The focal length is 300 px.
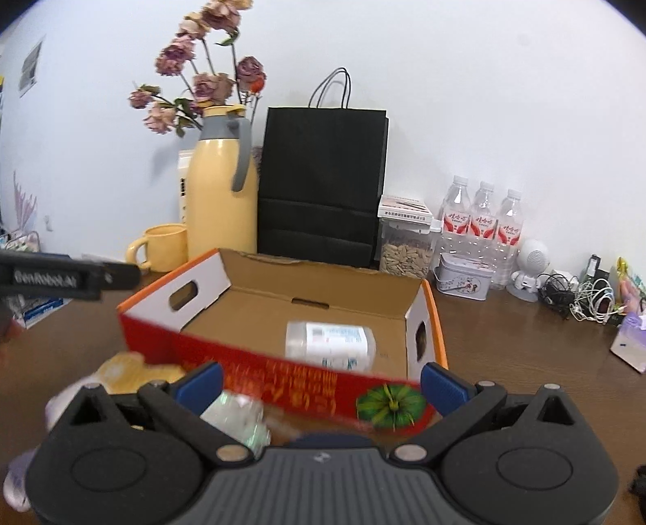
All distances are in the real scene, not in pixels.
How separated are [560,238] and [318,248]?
0.582 m

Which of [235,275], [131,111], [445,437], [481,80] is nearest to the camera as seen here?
[445,437]

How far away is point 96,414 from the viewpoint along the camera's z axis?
6.3 centimetres

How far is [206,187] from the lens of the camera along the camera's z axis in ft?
1.598

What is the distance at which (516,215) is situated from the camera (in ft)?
1.811

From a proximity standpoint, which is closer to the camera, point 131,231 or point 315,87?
point 315,87

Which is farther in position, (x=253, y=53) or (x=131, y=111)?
(x=131, y=111)

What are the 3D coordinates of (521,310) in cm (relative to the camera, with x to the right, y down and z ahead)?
(40.0, 8.6, 51.1)

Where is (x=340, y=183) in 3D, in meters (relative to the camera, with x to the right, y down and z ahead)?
(0.034, -0.153, 0.573)

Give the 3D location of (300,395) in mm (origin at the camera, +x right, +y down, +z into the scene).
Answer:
(-19, 111, 238)

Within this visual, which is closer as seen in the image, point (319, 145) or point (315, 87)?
point (319, 145)

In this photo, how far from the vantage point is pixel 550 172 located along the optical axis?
52.9cm

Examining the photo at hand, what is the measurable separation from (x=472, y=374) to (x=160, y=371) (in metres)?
0.344

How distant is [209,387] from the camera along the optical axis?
0.357 feet

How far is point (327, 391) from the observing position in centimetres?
23.0

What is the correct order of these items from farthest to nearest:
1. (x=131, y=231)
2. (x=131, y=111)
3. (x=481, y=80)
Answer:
(x=131, y=231), (x=131, y=111), (x=481, y=80)

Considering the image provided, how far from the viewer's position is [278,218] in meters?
0.631

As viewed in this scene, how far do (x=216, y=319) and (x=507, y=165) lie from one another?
0.656 m

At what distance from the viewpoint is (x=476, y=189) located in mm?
600

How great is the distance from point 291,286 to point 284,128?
336 mm

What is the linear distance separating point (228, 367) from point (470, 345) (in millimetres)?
330

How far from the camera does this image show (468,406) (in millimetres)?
69

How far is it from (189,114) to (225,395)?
64.8 centimetres
